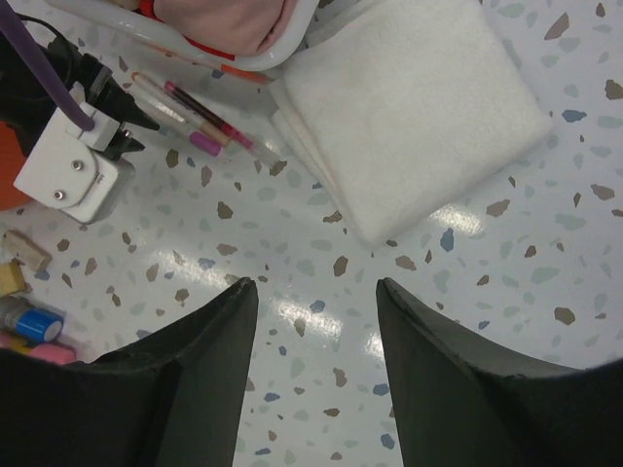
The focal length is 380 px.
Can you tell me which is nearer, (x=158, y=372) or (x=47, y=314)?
(x=158, y=372)

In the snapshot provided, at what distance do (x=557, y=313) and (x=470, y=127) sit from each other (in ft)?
0.612

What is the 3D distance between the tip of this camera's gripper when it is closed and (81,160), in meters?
0.153

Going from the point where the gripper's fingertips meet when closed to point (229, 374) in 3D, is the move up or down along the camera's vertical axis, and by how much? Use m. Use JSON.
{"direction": "down", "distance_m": 0.019}

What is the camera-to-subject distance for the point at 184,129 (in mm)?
388

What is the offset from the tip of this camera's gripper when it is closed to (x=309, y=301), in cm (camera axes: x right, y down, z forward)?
(-0.8, 4.2, 22.6)

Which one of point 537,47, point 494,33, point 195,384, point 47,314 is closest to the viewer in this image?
point 195,384

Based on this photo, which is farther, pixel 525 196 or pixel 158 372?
pixel 525 196

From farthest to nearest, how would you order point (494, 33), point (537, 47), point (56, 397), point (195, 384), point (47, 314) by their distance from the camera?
point (47, 314) > point (537, 47) > point (494, 33) > point (195, 384) > point (56, 397)

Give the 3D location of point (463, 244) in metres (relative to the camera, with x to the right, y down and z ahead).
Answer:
(0.134, 0.005, 0.354)

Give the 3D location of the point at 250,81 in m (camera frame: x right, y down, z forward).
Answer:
(-0.068, -0.156, 0.377)

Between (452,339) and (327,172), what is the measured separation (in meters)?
0.278

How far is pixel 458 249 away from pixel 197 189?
263 mm

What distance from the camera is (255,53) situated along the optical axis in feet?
0.860

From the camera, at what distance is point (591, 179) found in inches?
13.27

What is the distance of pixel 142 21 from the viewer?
0.280 metres

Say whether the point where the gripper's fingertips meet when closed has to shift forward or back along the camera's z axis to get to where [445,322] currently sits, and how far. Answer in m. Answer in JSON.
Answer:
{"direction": "back", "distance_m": 0.051}

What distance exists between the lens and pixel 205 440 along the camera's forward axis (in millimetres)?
84

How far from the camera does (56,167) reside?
0.674 ft

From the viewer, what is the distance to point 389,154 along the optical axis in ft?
1.075

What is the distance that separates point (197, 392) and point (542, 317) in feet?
1.163

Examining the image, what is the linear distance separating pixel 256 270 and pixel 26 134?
0.694 ft

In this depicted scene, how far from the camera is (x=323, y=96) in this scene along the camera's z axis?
338mm

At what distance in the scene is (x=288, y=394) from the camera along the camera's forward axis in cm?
38.1

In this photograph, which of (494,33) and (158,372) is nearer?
(158,372)

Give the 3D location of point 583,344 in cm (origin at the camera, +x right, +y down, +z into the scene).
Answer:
(23.9, 9.5, 34.2)

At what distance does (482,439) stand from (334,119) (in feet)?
1.025
